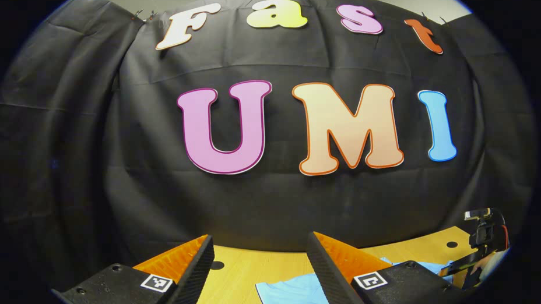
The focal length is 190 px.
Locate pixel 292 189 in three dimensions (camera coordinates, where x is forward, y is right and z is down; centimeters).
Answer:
(51.6, 6.3, 12.1)

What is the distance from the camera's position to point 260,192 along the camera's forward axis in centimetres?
52.7

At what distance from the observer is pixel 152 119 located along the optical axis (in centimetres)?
58.0

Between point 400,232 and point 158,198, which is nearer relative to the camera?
point 400,232

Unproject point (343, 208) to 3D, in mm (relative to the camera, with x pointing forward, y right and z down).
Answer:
(500, 219, 186)

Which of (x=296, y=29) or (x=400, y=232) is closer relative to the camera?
(x=400, y=232)

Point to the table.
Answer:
(231, 300)

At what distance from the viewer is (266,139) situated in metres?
0.52

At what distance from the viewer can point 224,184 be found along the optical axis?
53.9 centimetres

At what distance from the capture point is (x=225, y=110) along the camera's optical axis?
21.52 inches

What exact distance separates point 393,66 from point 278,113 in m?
0.48

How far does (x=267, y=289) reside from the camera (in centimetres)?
34.7

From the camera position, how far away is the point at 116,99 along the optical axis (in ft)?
2.01

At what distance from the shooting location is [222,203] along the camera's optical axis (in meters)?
0.55

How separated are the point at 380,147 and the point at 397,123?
0.11 metres

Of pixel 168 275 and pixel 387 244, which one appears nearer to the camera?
pixel 168 275

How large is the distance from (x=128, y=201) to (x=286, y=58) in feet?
2.76

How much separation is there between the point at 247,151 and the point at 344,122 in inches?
11.50
